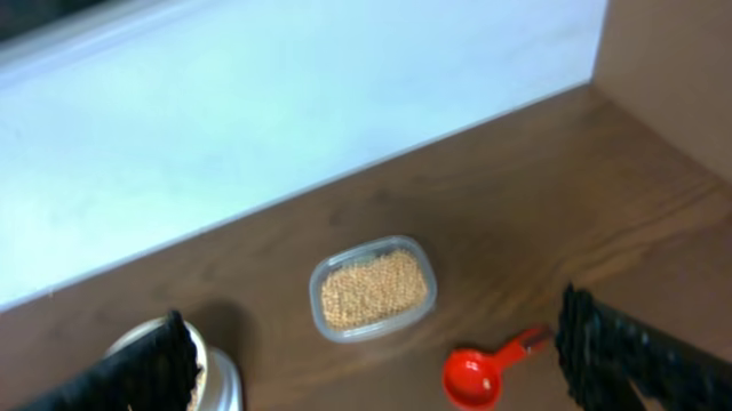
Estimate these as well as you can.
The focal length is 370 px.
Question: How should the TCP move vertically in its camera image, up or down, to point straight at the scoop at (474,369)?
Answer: down

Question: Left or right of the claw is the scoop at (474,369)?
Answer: right

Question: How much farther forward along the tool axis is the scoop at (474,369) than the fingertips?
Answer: 25.4cm

